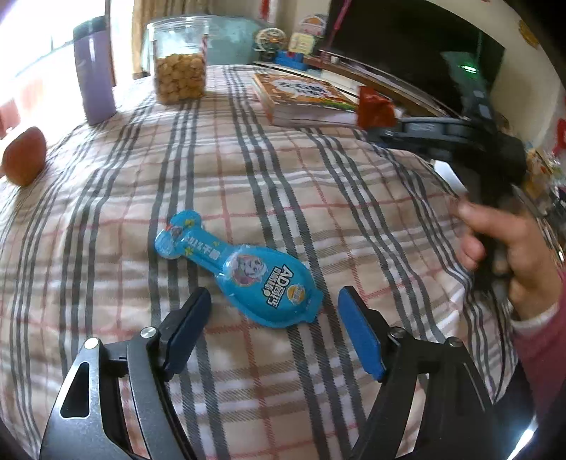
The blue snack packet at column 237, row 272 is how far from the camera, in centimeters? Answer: 10.9 centimeters
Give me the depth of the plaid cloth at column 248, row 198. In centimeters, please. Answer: 16.5 centimeters
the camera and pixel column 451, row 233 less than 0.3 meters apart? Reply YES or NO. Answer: YES
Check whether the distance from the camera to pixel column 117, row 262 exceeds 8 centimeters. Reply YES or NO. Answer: YES
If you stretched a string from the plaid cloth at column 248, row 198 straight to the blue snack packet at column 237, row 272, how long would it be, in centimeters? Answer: 7.3 centimeters
